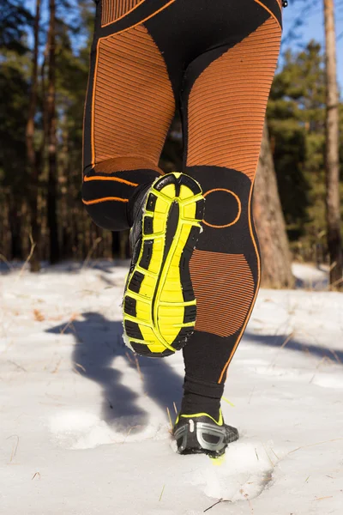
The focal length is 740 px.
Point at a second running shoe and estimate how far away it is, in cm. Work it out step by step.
Pixel: (162, 267)
Opposite edges: (152, 354), (174, 172)
Size in pixels = sqrt((174 - 152)**2 + (354 - 172)**2) = 183 px
Real size ~ 28.0 cm
Distance = focal length * real size / size in pixels = 740 * 28.0 / 183 = 113.2 cm
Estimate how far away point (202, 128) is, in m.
1.24
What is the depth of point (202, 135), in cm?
124.0
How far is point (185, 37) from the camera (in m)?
1.22
